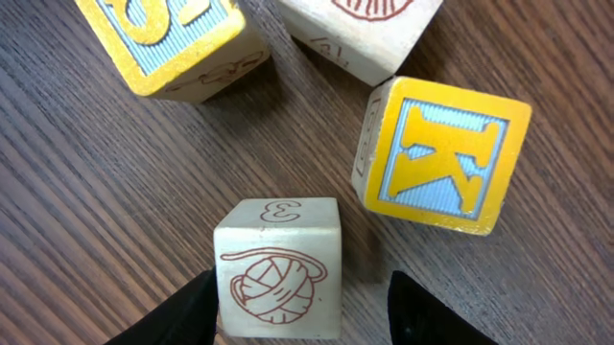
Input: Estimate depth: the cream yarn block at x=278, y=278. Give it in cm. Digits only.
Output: 7.7
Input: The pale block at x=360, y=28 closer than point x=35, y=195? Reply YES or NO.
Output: YES.
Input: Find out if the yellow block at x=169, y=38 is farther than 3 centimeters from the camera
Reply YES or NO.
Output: YES.
